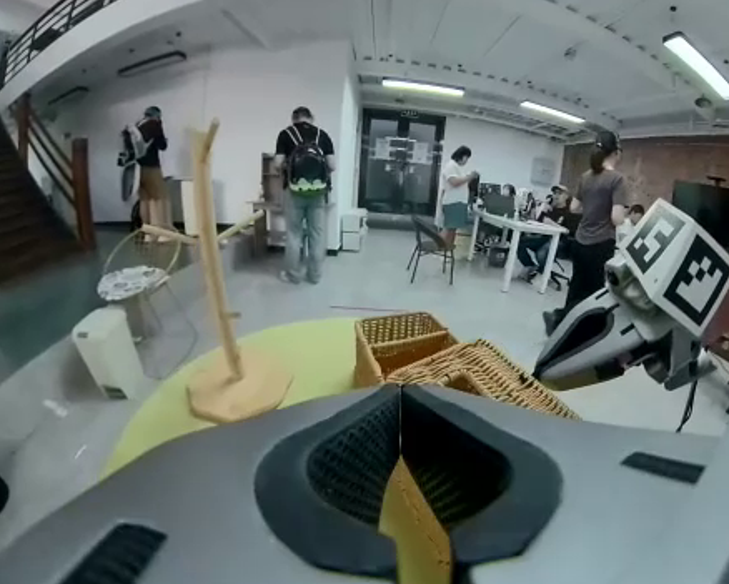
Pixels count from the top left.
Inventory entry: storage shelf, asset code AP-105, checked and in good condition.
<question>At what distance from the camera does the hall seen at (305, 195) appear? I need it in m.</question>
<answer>The hall seen at (305, 195) lies at roughly 2.12 meters from the camera.</answer>
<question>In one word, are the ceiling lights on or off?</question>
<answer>On</answer>
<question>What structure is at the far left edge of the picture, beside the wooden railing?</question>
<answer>It is a staircase.</answer>
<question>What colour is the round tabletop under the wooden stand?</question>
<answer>Yellow-green</answer>
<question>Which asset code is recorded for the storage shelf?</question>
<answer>The storage shelf's asset code is AP-105.</answer>
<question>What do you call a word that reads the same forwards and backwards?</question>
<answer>It is called a palindrome.</answer>
